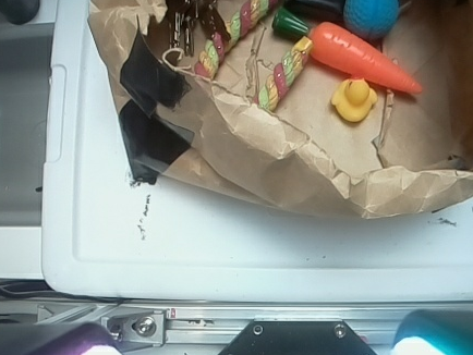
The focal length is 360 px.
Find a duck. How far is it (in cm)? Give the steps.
Location: (353, 98)
Edges: (339, 85), (368, 113)
Size in the image = √((368 − 339)² + (113 − 85)²) = 40 px
True size ≈ 3.1 cm
Depth = focal length × true size ÷ size in the image = 360 × 3.1 ÷ 40 = 27.9 cm
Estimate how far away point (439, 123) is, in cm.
27.6
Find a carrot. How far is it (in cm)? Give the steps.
Location: (338, 49)
Edges: (309, 33), (421, 89)
Size in the image = √((421 − 309)² + (89 − 33)²) = 125 px
True size ≈ 9.4 cm
Depth = focal length × true size ÷ size in the image = 360 × 9.4 ÷ 125 = 27.1 cm
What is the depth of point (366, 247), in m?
0.272
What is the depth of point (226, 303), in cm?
27.4
